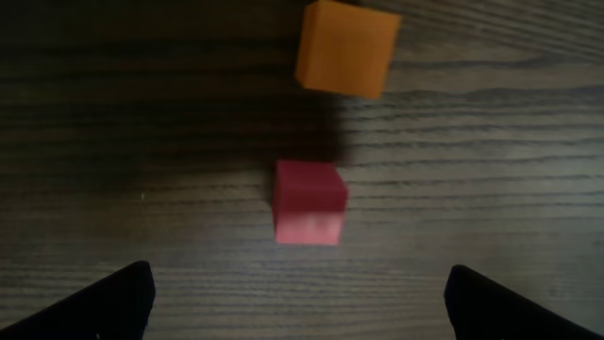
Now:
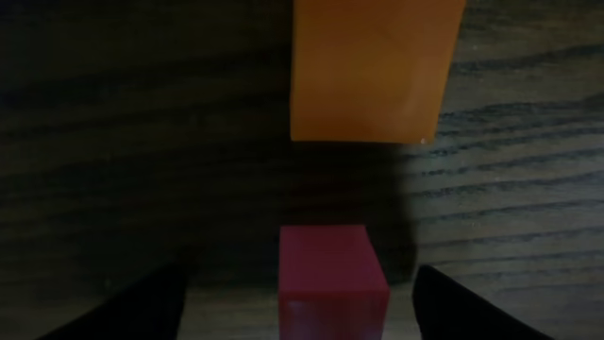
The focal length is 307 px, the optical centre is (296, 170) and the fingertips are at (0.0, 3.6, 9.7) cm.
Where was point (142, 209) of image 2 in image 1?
[183, 138]
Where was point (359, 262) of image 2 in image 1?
[329, 178]
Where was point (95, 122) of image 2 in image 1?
[163, 71]
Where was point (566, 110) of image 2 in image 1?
[457, 98]
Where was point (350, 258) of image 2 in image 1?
[323, 176]
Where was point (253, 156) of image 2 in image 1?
[265, 106]
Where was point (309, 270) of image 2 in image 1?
[299, 179]
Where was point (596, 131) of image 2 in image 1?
[473, 114]
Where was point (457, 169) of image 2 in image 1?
[394, 129]
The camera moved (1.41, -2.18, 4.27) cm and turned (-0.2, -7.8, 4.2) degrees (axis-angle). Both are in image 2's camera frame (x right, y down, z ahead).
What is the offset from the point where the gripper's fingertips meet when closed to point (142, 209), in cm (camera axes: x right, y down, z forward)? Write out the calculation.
Same point in image 1: (183, 138)
Lens distortion: small
Corrected for the turn = (183, 138) rotated by (0.2, 7.8, -4.2) degrees = (226, 145)
Shift in x = 226 − 142 = 84 px
Pixels from centre = 226 − 296 = -70 px
Depth = (focal length × move right − pixels from centre × move ahead) / shift = (307 × 1.41 − (-70) × 4.27) / 84 = (432.87 − (-298.9)) / 84 = 731.77 / 84 = 8.7 cm
Right of the camera = (x − centre x) × depth / focal length = (142 − 296) × 8.7 / 307 = -4.4 cm
Down from the camera = (y − centre y) × depth / focal length = (209 − 170) × 8.7 / 307 = 1.1 cm
Offset = (right, down, depth) − fingertips = (-4.4, 1.1, 8.7) − (0.0, 3.6, 9.7) = (-4.4, -2.5, -1.0) cm
Between the fingers? no
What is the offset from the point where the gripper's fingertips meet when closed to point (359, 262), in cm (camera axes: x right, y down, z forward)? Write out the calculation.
Same point in image 1: (329, 178)
Lens distortion: small
Corrected for the turn = (329, 178) rotated by (0.2, 7.8, -4.2) degrees = (373, 173)
Shift in y = 173 − 262 = -89 px
Pixels from centre = 173 − 170 = 3 px
Depth = (focal length × move down − pixels from centre × move ahead) / shift = (307 × (-2.18) − 3 × 4.27) / (-89) = (-669.26 − 12.81) / (-89) = -682.07 / (-89) = 7.7 cm
Right of the camera = (x − centre x) × depth / focal length = (359 − 296) × 7.7 / 307 = 1.6 cm
Down from the camera = (y − centre y) × depth / focal length = (262 − 170) × 7.7 / 307 = 2.3 cm
Offset = (right, down, depth) − fingertips = (1.6, 2.3, 7.7) − (0.0, 3.6, 9.7) = (1.6, -1.3, -2.0) cm
Between the fingers? no
